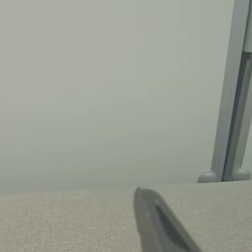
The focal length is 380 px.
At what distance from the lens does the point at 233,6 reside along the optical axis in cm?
74.9

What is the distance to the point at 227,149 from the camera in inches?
34.08

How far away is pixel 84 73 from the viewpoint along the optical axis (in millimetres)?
730

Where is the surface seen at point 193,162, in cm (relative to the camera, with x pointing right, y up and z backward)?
(14.3, -7.9, -84.4)

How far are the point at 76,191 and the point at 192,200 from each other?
0.15 metres

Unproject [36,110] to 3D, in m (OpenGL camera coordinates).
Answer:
(-0.175, 0.031, -0.733)

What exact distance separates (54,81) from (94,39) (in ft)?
0.35

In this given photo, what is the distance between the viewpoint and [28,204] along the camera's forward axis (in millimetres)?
475

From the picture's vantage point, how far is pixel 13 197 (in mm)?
499

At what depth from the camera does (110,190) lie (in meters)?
0.52

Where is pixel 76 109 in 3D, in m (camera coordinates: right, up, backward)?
(-0.098, 0.032, -0.751)

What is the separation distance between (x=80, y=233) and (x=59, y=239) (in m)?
0.03

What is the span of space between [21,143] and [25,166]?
0.172ft

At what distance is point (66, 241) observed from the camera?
38.9 cm

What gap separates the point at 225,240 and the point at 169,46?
43.8 cm

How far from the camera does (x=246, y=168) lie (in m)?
0.88

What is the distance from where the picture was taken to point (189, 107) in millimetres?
797
